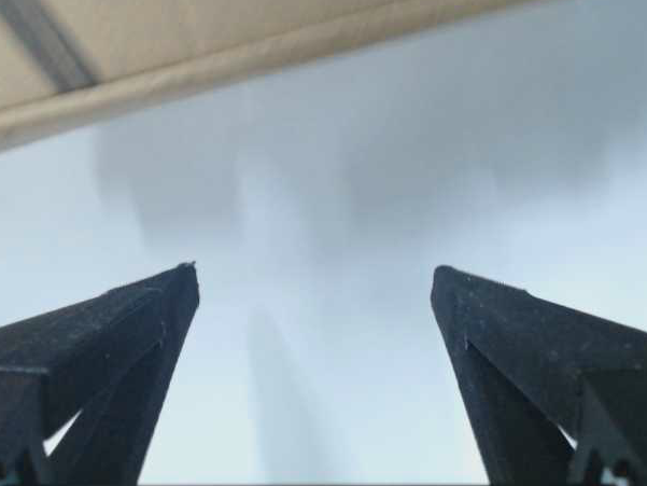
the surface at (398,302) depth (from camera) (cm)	28.0
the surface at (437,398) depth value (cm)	29.2
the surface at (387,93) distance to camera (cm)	26.1
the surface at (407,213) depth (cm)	27.2
